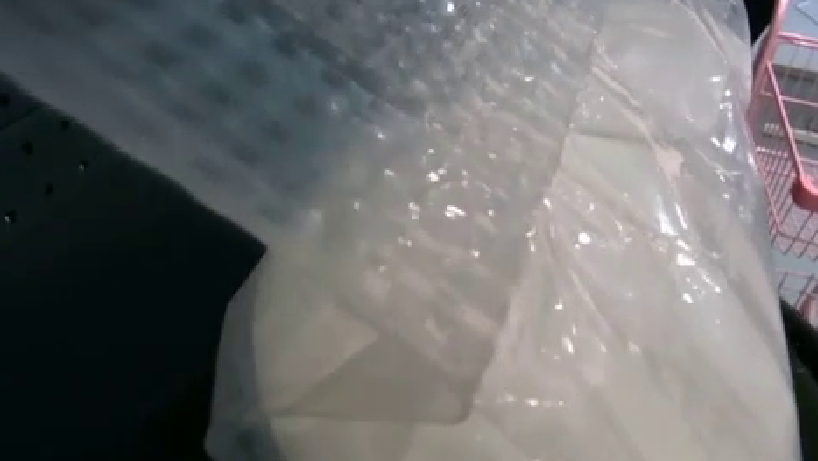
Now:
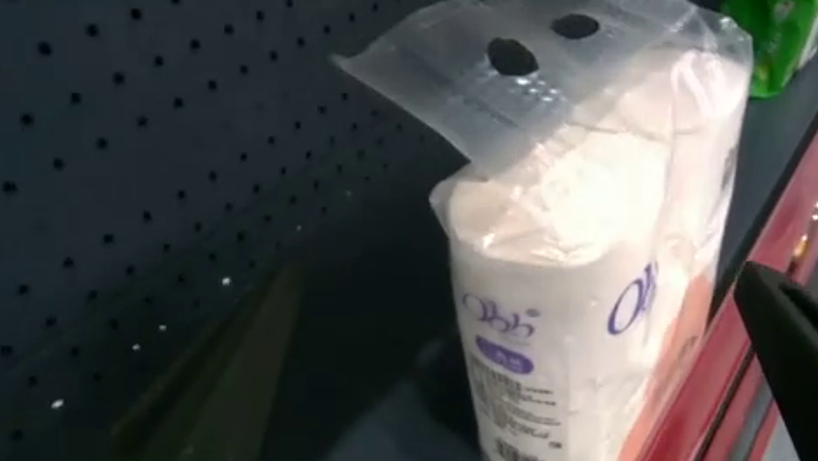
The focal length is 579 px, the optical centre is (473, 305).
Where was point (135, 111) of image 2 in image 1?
out of view
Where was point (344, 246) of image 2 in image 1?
[9, 312]
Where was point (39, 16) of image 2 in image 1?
out of view
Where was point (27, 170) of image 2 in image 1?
out of view
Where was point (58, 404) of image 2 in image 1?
out of view
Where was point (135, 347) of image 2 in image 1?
out of view
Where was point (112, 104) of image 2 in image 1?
out of view
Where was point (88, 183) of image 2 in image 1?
out of view
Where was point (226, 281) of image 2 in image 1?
out of view
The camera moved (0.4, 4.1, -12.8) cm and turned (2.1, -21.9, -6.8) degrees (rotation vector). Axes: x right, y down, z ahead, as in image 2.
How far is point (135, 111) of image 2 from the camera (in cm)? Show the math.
In image 1: out of view, so can't triangulate
Depth: about 30.4 cm
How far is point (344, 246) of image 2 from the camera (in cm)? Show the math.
In image 1: (9, 312)
Lens distortion: small
Corrected for the turn = (9, 312) rotated by (-2.1, 21.9, 6.8) degrees = (299, 297)
Parallax in y = 297 - 246 = 51 px
Pixels from centre = 297 - 305 = -8 px
Depth = (focal length * move down - pixels from centre * move ahead) / parallax = (579 * 4.1 - (-8) * (-12.8)) / 51 = (2373.9 - 102.4) / 51 = 2271.5 / 51 = 44.5 cm
